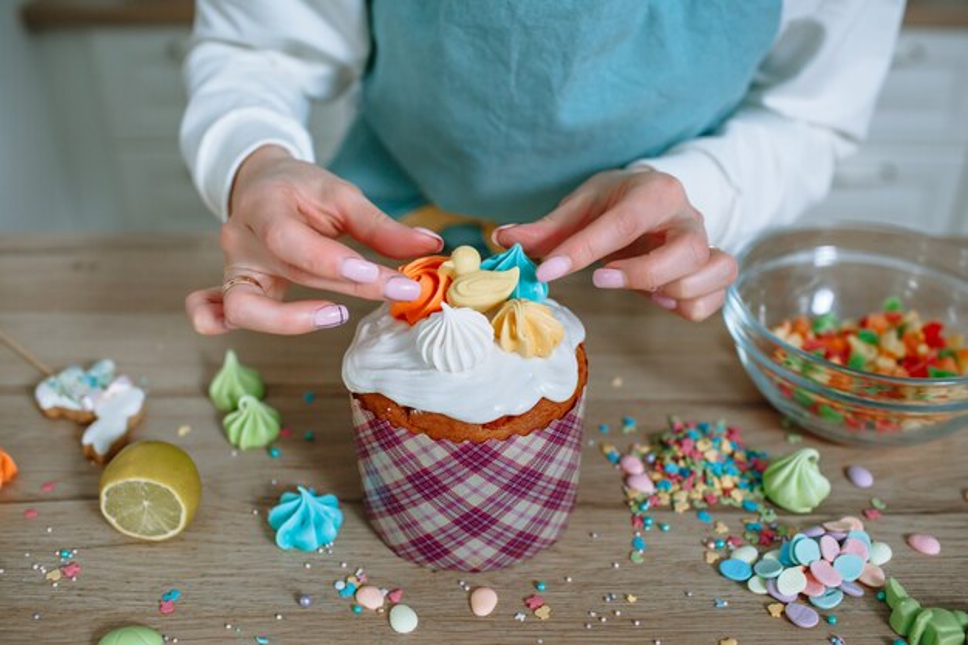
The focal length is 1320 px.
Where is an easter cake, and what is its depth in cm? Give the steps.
Position in the image: (467, 413)
Edge pixels: (464, 568), (473, 249)
Size in pixels = √((473 - 464)² + (568 - 249)²) = 319 px
Real size ≈ 15.6 cm
Depth = focal length · real size / size in pixels = 1320 · 15.6 / 319 = 64.6 cm
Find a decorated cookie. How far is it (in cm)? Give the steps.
Position in the image: (95, 406)
Edge pixels: (47, 378), (132, 429)
Size in pixels = √((132 - 47)² + (429 - 378)²) = 99 px
Real size ≈ 5.7 cm
Depth = focal length · real size / size in pixels = 1320 · 5.7 / 99 = 76.0 cm
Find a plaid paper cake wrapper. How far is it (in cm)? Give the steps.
Position in the image: (469, 492)
Edge pixels: (364, 492), (577, 489)
Size in pixels = √((577 - 364)² + (492 - 489)²) = 213 px
Real size ≈ 10.6 cm
Depth = focal length · real size / size in pixels = 1320 · 10.6 / 213 = 65.7 cm
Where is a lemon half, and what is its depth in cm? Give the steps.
Position in the image: (150, 491)
Edge pixels: (105, 518), (194, 463)
Size in pixels = √((194 - 105)² + (518 - 463)²) = 105 px
Real size ≈ 5.3 cm
Depth = focal length · real size / size in pixels = 1320 · 5.3 / 105 = 66.6 cm
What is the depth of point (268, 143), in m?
0.786
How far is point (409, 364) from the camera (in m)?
0.639
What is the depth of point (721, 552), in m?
0.681
